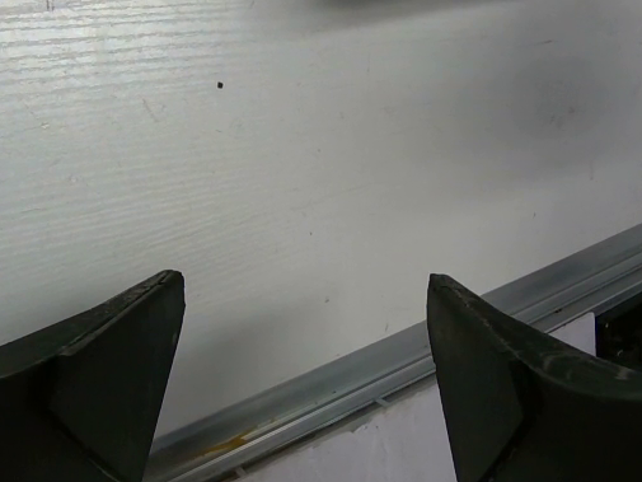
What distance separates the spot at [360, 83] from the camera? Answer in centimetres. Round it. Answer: About 27 centimetres
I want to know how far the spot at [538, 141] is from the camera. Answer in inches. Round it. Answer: About 14 inches
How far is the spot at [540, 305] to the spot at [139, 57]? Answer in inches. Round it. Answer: About 12 inches
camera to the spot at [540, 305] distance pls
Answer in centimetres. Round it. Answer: About 37 centimetres
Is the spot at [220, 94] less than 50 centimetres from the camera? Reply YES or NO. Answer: YES
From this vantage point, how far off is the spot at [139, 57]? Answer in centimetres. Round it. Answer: About 22 centimetres
